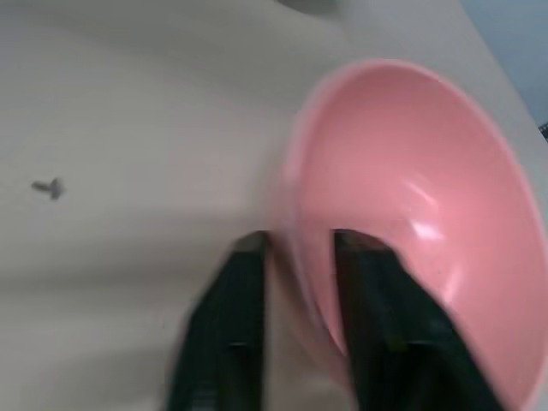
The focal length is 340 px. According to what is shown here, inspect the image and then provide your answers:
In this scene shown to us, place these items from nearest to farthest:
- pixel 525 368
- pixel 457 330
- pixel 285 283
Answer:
pixel 457 330, pixel 285 283, pixel 525 368

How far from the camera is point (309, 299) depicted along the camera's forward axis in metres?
0.087

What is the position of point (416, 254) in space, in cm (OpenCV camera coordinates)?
(7.4, 2.5, 16.8)

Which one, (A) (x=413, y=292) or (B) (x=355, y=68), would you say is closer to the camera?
(A) (x=413, y=292)

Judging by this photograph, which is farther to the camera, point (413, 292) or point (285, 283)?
point (285, 283)

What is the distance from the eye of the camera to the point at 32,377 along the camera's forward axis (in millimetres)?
92

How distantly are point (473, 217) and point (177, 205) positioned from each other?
0.475ft

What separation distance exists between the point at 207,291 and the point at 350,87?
0.085 metres

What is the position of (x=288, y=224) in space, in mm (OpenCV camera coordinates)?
(6, 5, 94)

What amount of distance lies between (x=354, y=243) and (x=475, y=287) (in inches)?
4.61

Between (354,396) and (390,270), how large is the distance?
30mm

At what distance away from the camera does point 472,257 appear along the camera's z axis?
167 millimetres

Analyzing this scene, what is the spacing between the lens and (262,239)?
3.37 inches

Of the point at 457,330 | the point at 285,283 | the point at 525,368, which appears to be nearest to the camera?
the point at 457,330

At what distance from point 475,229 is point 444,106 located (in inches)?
2.53

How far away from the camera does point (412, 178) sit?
0.169 meters

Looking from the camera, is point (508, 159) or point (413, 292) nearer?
point (413, 292)

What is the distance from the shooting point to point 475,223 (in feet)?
0.555

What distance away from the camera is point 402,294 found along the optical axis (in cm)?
6.8

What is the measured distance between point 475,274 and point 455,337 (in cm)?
12.1

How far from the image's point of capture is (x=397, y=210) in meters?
0.168

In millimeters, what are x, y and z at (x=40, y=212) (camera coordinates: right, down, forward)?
(-75, 2, 110)

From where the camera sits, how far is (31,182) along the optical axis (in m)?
0.112
